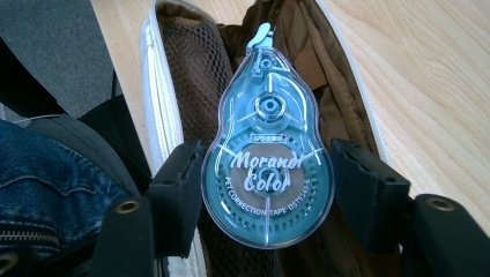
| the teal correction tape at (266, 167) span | 60 mm |
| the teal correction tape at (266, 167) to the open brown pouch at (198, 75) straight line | 96 mm |
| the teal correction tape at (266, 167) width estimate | 39 mm |
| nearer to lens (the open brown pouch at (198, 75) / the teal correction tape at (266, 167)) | the teal correction tape |
